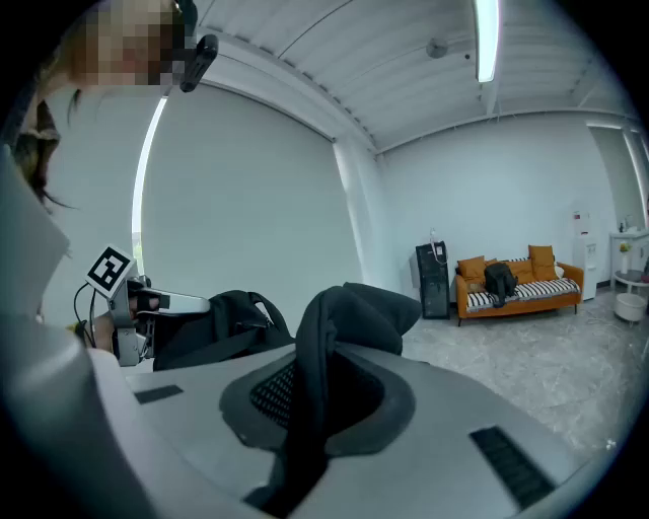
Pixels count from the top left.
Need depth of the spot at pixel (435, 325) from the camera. Approximately 1.58 meters
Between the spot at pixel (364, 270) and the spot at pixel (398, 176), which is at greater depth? The spot at pixel (398, 176)
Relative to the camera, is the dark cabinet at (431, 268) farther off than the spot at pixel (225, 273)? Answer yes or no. Yes
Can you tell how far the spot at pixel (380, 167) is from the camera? Approximately 2.17 meters
